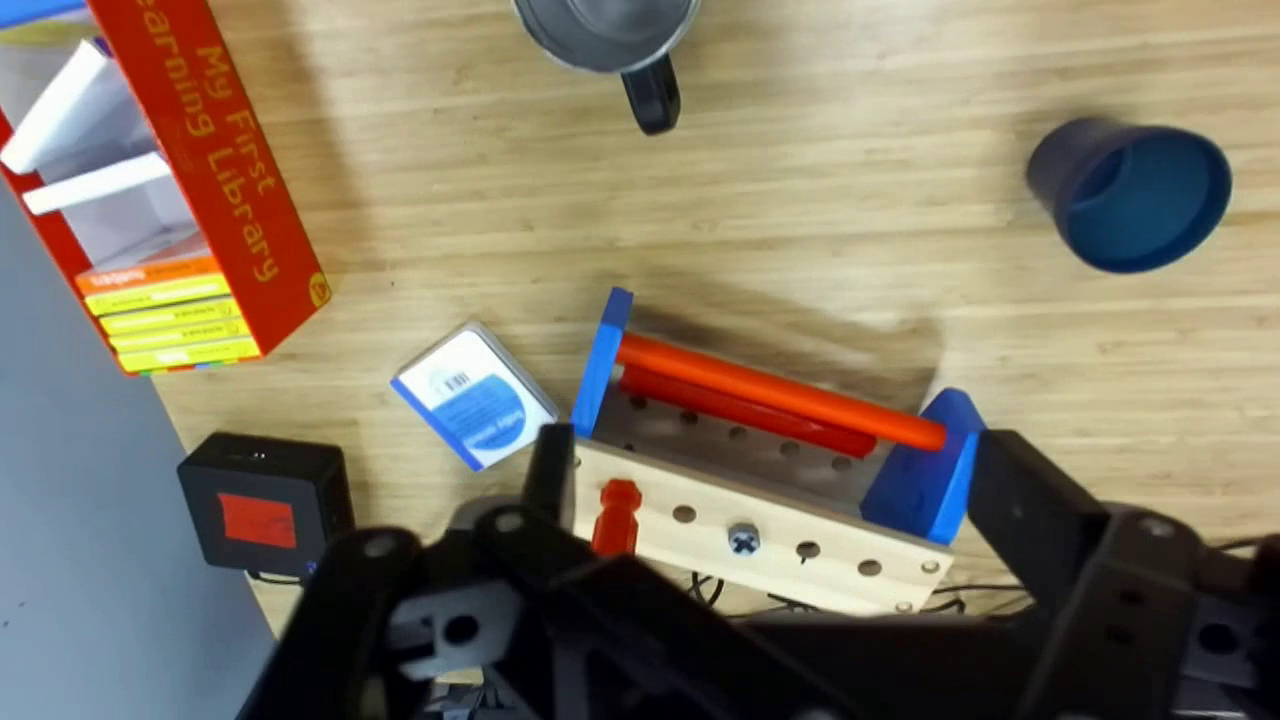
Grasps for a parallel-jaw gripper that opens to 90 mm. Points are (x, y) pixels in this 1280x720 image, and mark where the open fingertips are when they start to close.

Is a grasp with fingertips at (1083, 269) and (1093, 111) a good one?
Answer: Yes

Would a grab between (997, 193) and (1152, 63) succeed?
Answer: No

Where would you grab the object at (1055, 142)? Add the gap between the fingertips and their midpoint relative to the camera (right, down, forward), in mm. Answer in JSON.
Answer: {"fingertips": [[1053, 251], [1171, 108]], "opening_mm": 90, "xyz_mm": [262, -101, 410]}

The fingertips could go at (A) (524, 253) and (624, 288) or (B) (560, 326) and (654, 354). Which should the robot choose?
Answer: B

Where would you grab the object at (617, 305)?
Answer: [[576, 340], [632, 358]]

